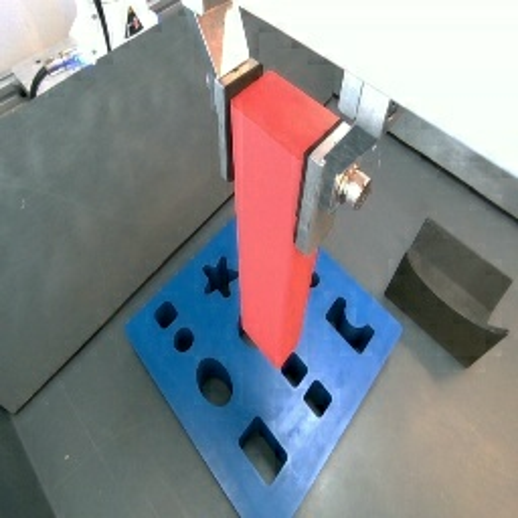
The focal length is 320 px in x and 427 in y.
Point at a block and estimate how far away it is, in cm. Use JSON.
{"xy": [274, 122], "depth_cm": 12.6}
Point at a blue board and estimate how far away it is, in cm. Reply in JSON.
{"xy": [266, 432], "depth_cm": 33.3}
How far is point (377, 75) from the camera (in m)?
0.077
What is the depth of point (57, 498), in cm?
33.3
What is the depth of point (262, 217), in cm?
15.4
